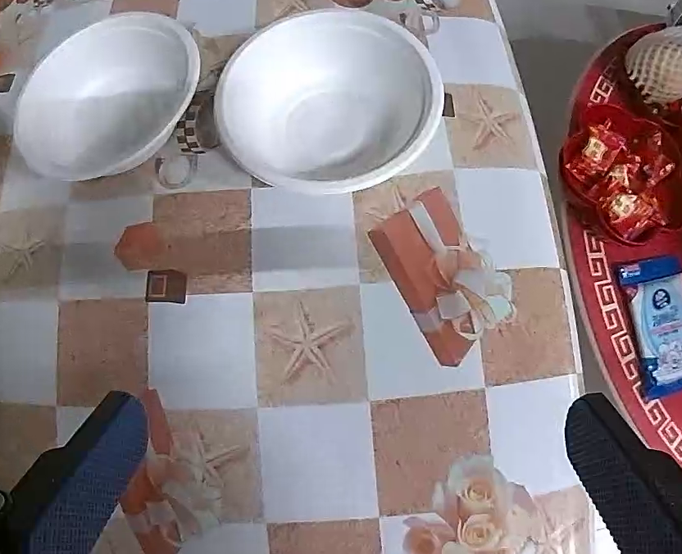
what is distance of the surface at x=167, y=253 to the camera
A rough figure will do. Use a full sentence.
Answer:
From the viewpoint of this photo, the surface at x=167, y=253 is 28 centimeters away.
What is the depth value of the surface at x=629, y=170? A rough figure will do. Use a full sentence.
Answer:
The z-distance from the camera to the surface at x=629, y=170 is 46 centimeters.
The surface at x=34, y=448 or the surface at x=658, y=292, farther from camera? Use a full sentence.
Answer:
In terms of distance to the camera, between the surface at x=34, y=448 and the surface at x=658, y=292 the larger belongs to the surface at x=658, y=292.
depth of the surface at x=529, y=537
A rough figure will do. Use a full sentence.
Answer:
The camera is separated from the surface at x=529, y=537 by 23 centimeters.
